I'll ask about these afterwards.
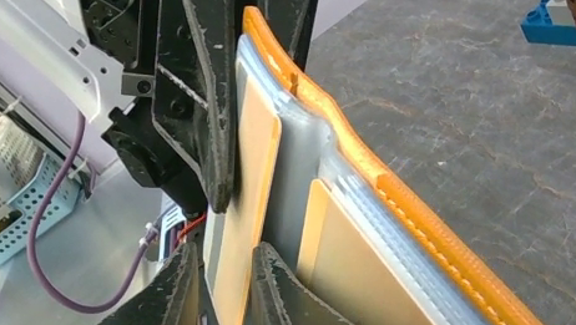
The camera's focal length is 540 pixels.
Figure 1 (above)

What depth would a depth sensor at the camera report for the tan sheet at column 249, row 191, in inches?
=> 5.9 in
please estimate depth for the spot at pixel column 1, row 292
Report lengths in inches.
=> 30.4 in
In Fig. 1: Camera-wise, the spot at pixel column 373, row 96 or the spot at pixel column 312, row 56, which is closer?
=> the spot at pixel column 373, row 96
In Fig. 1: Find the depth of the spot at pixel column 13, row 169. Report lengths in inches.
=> 31.4 in
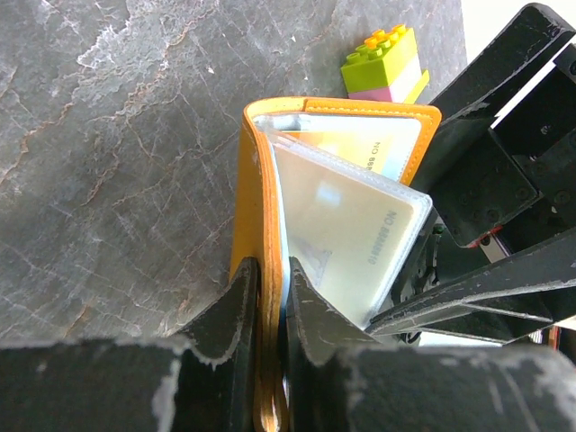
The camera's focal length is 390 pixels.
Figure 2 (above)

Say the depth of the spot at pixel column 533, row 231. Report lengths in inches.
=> 7.3 in
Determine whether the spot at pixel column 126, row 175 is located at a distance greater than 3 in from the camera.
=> yes
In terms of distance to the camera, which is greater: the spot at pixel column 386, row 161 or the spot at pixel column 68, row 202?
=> the spot at pixel column 386, row 161
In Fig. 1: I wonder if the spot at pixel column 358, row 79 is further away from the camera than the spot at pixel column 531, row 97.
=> yes
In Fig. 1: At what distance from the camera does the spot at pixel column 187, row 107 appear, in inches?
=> 8.5 in
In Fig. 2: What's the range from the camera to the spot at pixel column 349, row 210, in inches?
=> 5.6 in
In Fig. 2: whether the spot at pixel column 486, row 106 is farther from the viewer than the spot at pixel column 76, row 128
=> yes
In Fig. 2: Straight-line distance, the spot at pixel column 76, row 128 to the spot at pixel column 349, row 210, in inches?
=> 4.0 in
